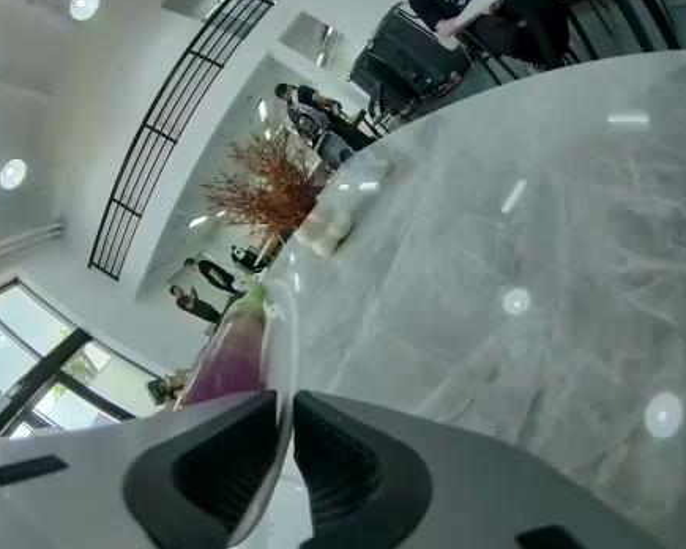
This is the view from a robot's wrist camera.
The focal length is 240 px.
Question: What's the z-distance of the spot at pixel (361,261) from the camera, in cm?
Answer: About 34.0 centimeters.

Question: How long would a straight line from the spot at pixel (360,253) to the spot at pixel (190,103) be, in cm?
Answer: Best guess: 465.3 centimeters.

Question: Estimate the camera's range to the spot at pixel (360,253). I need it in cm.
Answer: Roughly 35.6 centimeters from the viewpoint.

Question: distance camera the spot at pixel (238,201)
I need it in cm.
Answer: Roughly 36.8 centimeters.

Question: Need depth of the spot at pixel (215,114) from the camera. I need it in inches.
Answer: Somewhere near 122.5 inches.

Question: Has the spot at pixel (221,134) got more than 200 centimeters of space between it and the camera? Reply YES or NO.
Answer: YES.

